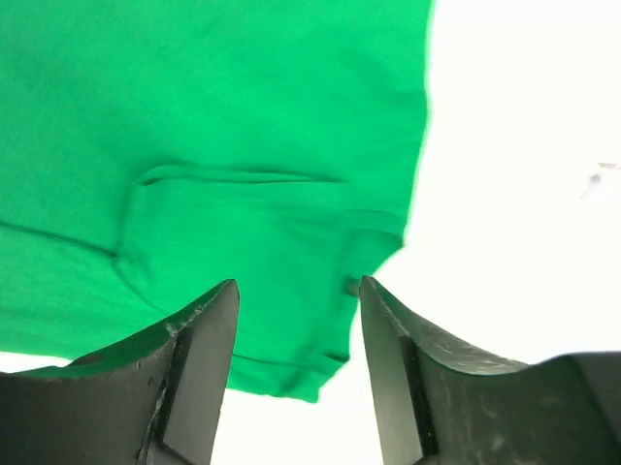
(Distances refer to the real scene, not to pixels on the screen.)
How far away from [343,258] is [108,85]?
23.3 centimetres

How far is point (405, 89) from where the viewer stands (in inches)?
13.59

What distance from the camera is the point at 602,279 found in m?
0.45

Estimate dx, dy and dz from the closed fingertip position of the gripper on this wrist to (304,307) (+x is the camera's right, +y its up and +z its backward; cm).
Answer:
(-0.3, -4.8, -21.0)

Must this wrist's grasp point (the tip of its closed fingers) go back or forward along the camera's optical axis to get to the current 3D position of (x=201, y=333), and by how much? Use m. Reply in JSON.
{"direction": "back", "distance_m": 0.049}

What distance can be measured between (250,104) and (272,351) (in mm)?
222

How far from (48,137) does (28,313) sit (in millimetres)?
123

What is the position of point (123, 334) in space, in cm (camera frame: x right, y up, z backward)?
(-14.7, -7.7, -29.6)

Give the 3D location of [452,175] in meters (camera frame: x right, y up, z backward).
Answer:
(0.148, 0.063, -0.403)

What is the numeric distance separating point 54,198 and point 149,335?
21.5 cm

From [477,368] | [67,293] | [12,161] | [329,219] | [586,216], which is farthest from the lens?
[586,216]

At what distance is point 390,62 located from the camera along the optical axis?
1.085 ft

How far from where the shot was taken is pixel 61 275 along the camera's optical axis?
0.27 metres

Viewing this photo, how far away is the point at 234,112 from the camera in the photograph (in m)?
0.29

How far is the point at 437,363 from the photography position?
68 mm

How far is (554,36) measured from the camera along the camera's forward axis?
1.269 ft

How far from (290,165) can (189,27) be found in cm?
12.1

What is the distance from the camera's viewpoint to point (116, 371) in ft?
0.20

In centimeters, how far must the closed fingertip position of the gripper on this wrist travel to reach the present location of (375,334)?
4.0

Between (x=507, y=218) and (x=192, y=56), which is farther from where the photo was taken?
(x=507, y=218)

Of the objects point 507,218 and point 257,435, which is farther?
point 507,218

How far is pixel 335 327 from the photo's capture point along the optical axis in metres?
0.38

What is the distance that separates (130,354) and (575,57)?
19.51 inches

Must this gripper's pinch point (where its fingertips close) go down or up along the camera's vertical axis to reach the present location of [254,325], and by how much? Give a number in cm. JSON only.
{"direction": "down", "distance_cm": 6.3}

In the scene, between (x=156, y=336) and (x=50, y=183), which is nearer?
(x=156, y=336)

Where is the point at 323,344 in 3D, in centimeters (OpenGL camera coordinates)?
(1.1, -10.9, -38.4)

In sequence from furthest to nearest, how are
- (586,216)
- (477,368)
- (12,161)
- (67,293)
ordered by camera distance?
(586,216) > (67,293) > (12,161) > (477,368)
